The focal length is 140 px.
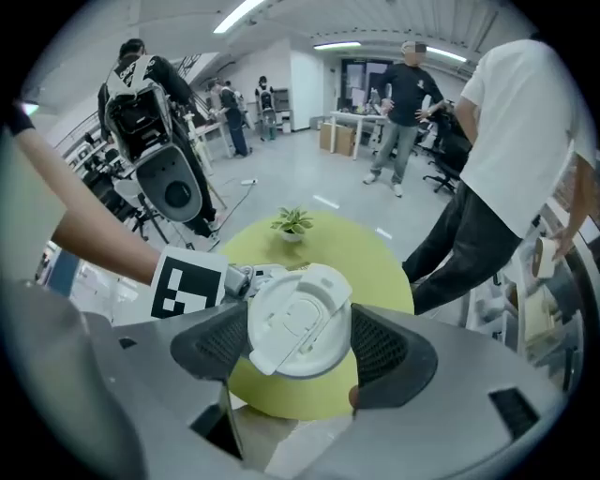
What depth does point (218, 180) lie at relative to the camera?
191.4cm

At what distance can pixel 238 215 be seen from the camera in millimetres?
1436

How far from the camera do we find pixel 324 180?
71.19 inches

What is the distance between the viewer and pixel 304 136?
320.7 centimetres

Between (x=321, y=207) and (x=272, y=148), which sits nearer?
(x=321, y=207)

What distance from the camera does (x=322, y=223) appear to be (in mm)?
414

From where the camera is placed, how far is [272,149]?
2610 mm

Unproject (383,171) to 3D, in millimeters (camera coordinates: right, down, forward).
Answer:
(1389, -1084, 2030)

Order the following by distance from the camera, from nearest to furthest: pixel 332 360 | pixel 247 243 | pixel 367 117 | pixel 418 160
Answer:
pixel 332 360
pixel 247 243
pixel 367 117
pixel 418 160

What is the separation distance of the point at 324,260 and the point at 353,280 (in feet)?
0.279

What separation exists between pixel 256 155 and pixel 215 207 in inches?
61.08

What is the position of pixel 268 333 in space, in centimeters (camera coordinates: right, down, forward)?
(-2.3, 6.9, 8.7)

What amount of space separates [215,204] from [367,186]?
1969 mm

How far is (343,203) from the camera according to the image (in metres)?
1.509

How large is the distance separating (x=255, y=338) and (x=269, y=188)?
1787 mm

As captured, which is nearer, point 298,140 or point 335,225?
point 335,225

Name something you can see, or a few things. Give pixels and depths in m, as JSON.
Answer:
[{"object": "round white lid", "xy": [298, 321], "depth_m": 0.090}]

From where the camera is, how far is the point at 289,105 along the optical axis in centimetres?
304.5
